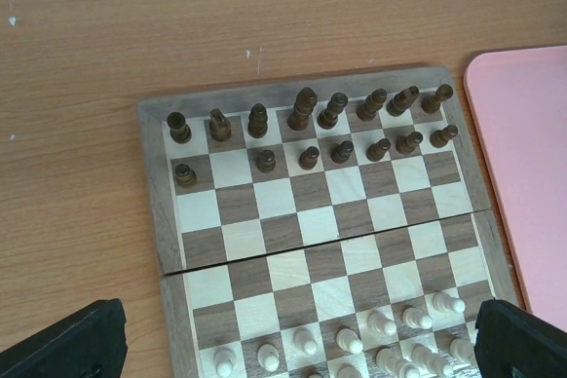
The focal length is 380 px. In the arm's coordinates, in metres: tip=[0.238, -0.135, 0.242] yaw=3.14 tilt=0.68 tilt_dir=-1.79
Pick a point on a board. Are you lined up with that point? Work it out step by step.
Board: at (322, 245)
Spot straight below the gripper: (254, 291)
Gap right in the picture ≈ 0.054 m
Gap up in the picture ≈ 0.036 m
Picture right, in the arm's axes = (cos(yaw), sin(yaw)) = (cos(3.14), sin(3.14)) = (-1.000, 0.002)
Picture up, in the arm's axes = (-sin(yaw), cos(yaw)) = (-0.002, -1.000)
Move = gap right · picture right + gap up · picture up = 0.054 · (-1.000, 0.002) + 0.036 · (-0.002, -1.000) = (-0.054, -0.036) m
New position = tip + move = (0.238, -0.135) + (-0.054, -0.036) = (0.184, -0.171) m
Distance to move = √((-0.054)² + (-0.036)²) = 0.065 m
Lined up (within 0.02 m)? 0.065 ≥ 0.02, so no
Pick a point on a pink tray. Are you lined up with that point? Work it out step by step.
Pink tray: at (543, 114)
Spot straight below the gripper: (254, 291)
Gap right in the picture ≈ 0.300 m
Gap up in the picture ≈ 0.177 m
Picture right, in the arm's axes = (cos(yaw), sin(yaw)) = (cos(3.14), sin(3.14)) = (-1.000, 0.002)
Picture up, in the arm's axes = (-sin(yaw), cos(yaw)) = (-0.002, -1.000)
Move = gap right · picture right + gap up · picture up = 0.300 · (-1.000, 0.002) + 0.177 · (-0.002, -1.000) = (-0.300, -0.176) m
New position = tip + move = (0.238, -0.135) + (-0.300, -0.176) = (-0.062, -0.311) m
Distance to move = √((-0.300)² + (-0.176)²) = 0.348 m
Lined up (within 0.02 m)? 0.348 ≥ 0.02, so no
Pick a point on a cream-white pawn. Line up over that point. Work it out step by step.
Cream-white pawn: at (392, 362)
Spot straight below the gripper: (254, 291)
Gap right in the picture ≈ 0.101 m
Gap up in the picture ≈ -0.051 m
Picture right, in the arm's axes = (cos(yaw), sin(yaw)) = (cos(3.14), sin(3.14)) = (-1.000, 0.002)
Picture up, in the arm's axes = (-sin(yaw), cos(yaw)) = (-0.002, -1.000)
Move = gap right · picture right + gap up · picture up = 0.101 · (-1.000, 0.002) + (-0.051) · (-0.002, -1.000) = (-0.101, 0.051) m
New position = tip + move = (0.238, -0.135) + (-0.101, 0.051) = (0.137, -0.084) m
Distance to move = √((-0.101)² + 0.051²) = 0.113 m
Already lined up (within 0.02 m)? 0.113 ≥ 0.02, so no
